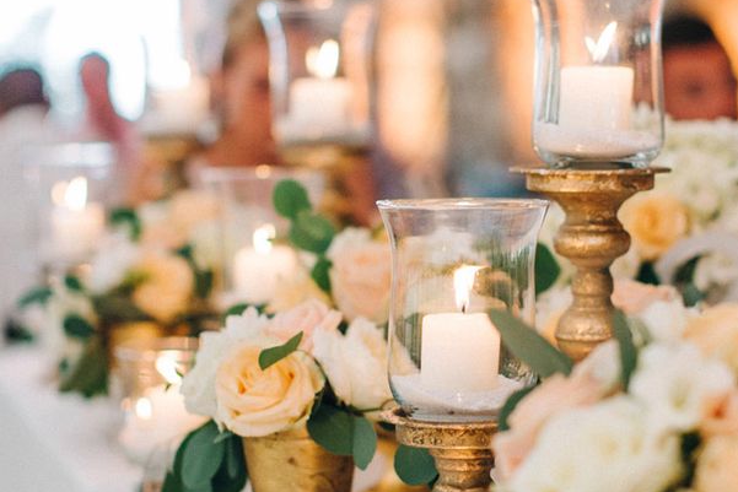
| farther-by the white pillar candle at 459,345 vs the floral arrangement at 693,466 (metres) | 0.24 |
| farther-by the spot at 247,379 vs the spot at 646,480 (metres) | 0.37 |
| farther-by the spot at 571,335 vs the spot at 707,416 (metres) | 0.36 |
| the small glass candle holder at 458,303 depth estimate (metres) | 1.36 |
